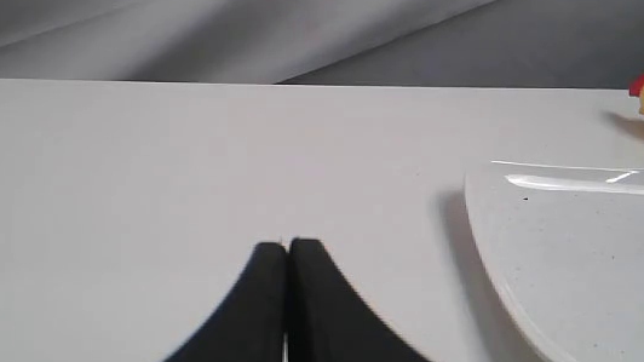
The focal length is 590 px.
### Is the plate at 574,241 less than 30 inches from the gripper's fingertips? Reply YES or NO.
YES

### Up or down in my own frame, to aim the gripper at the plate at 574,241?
down

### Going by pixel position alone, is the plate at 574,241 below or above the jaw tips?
above

